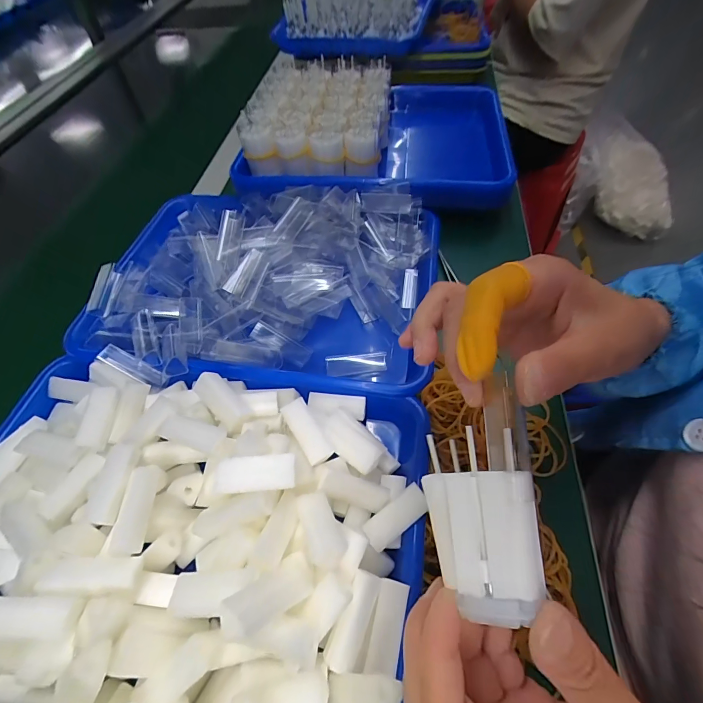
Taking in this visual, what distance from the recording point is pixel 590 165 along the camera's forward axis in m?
1.380

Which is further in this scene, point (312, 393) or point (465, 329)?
point (312, 393)

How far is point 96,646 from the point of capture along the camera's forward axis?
173 millimetres

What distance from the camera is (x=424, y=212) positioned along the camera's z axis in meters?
0.412

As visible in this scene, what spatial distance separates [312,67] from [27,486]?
580 mm

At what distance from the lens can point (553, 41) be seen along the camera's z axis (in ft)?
2.271

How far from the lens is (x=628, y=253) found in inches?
59.36

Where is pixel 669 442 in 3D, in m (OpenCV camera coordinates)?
(0.210, 0.060, 0.242)

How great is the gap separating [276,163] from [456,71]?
1.502ft

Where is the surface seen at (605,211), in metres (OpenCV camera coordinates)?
(1.035, -0.569, 1.495)

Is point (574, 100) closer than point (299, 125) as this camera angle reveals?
No

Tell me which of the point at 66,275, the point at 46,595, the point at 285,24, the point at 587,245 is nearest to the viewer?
the point at 46,595

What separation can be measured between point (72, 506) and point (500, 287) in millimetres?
297

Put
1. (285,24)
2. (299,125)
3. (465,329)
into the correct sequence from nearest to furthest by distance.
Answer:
(465,329) < (299,125) < (285,24)

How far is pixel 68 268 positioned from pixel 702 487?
1.022m

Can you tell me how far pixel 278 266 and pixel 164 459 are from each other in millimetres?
193

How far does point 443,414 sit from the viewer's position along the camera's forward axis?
29.5 cm

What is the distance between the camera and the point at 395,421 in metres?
0.297

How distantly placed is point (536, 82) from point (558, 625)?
113.2 cm

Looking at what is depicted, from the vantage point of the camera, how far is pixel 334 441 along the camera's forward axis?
25.3 centimetres

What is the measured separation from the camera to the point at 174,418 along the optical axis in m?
0.249

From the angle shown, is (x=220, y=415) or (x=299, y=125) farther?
(x=299, y=125)

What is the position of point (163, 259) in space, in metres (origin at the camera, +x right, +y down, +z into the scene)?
(-0.194, -0.095, 0.379)
